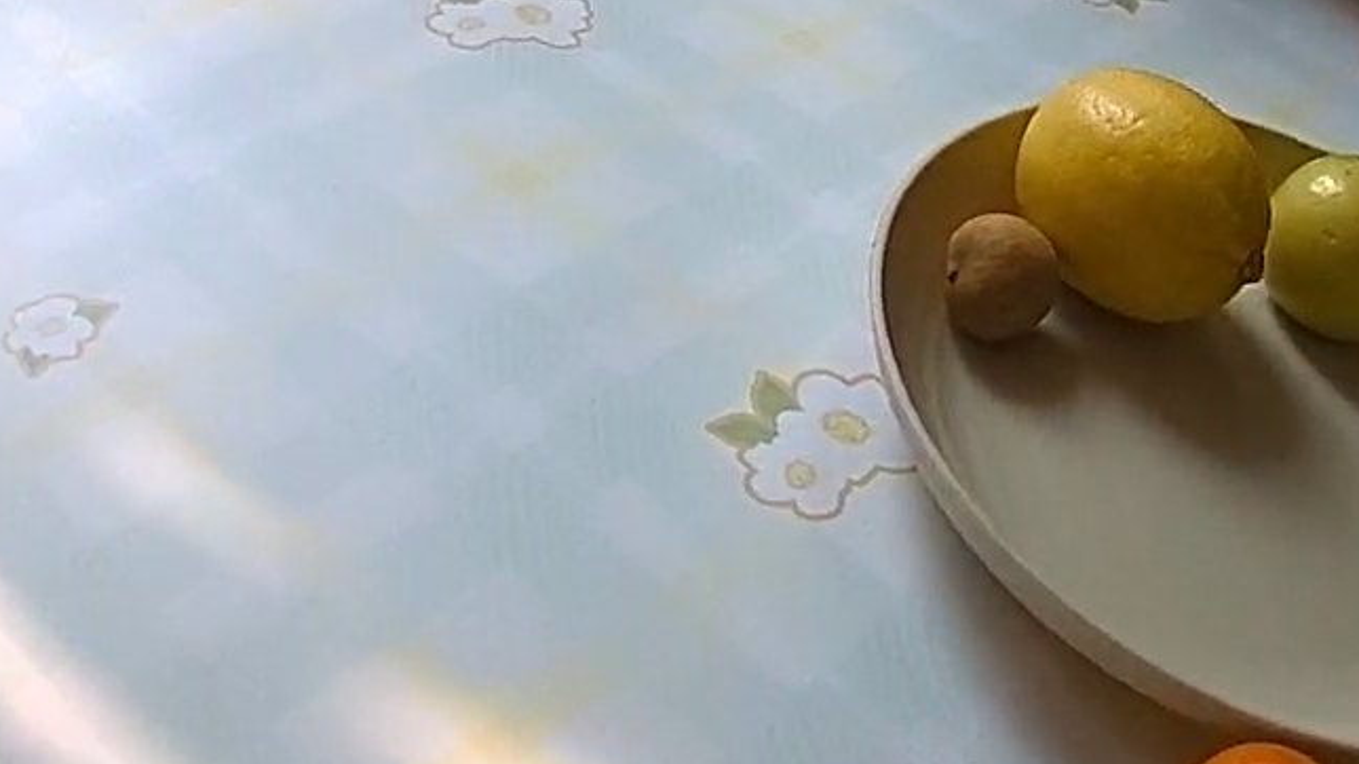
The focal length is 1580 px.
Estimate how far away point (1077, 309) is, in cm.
36.3
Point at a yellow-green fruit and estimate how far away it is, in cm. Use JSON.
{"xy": [1357, 245], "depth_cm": 34.8}
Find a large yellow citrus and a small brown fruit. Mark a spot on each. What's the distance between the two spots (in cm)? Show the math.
Large yellow citrus: at (1140, 188), depth ≈ 32.9 cm
Small brown fruit: at (1003, 277), depth ≈ 33.8 cm
Difference in the image plane ≈ 3.5 cm
Depth difference = 33.8 - 32.9 = 0.9 cm
Distance = √(difference in the image plane² + depth difference²) = √(3.5² + 0.9²) = 3.6 cm
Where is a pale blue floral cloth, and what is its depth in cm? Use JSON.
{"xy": [28, 326], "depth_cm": 31.7}
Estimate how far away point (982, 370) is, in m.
0.343
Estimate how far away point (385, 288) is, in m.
0.341
